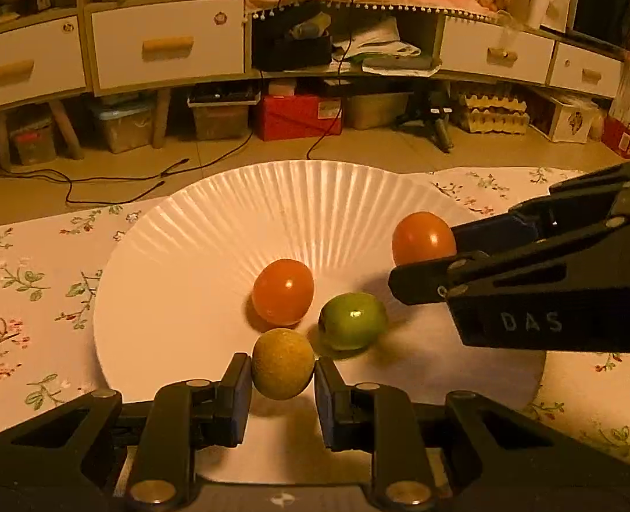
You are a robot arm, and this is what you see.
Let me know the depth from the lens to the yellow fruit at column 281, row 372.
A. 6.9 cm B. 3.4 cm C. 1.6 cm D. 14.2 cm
D. 14.2 cm
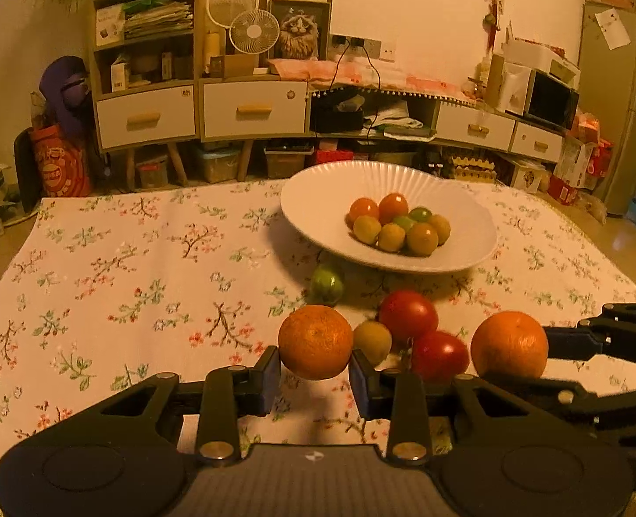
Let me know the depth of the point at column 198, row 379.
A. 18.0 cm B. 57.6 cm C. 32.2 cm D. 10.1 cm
A. 18.0 cm
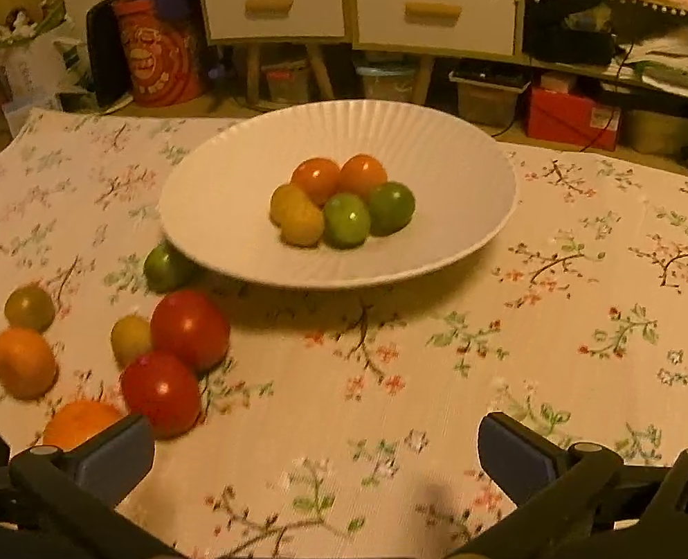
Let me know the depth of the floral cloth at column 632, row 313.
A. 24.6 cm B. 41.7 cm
A. 24.6 cm
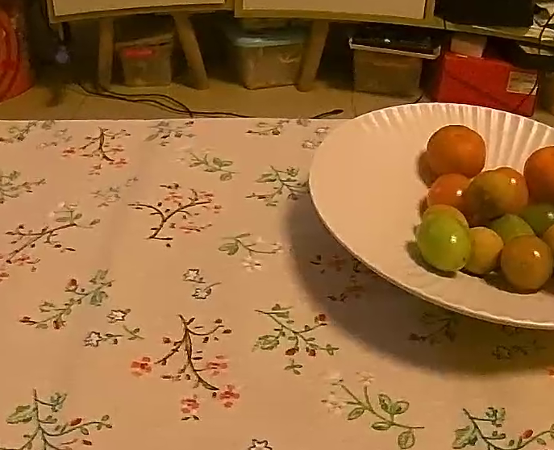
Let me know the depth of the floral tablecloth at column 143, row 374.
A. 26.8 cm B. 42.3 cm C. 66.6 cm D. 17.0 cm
A. 26.8 cm
